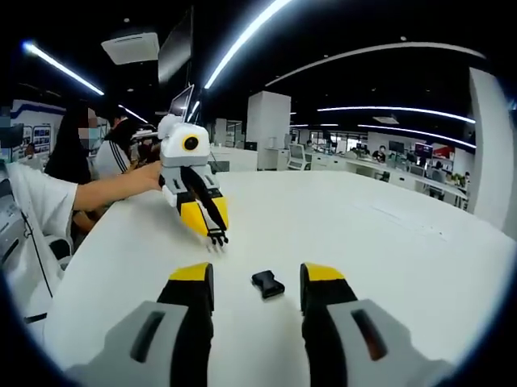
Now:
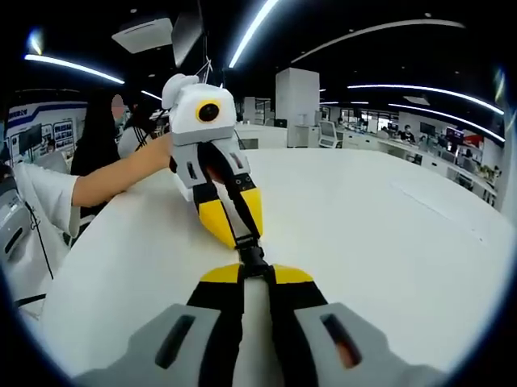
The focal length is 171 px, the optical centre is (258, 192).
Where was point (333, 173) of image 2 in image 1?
[299, 192]
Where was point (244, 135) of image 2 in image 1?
[216, 157]
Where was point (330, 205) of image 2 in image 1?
[296, 216]
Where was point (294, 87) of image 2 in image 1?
[266, 110]
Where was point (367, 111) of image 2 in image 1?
[337, 133]
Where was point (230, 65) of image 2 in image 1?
[206, 86]
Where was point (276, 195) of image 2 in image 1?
[252, 209]
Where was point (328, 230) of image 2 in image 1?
[295, 233]
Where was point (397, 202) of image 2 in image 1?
[355, 212]
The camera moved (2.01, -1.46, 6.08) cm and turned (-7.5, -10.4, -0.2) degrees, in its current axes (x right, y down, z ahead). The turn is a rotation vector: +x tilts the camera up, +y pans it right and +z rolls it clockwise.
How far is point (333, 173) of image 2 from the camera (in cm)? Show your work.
In image 1: (299, 192)
Lens distortion: too large to triangulate
Depth ≈ 38.5 cm
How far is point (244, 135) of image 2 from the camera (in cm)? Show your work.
In image 1: (216, 157)
Lens distortion: small
With the camera's turn undone = (216, 157) rotated by (7.5, 10.4, 0.2) degrees = (247, 134)
Parallax in x = 247 − 244 = 3 px, too small to triangulate
Depth ≈ 200.4 cm
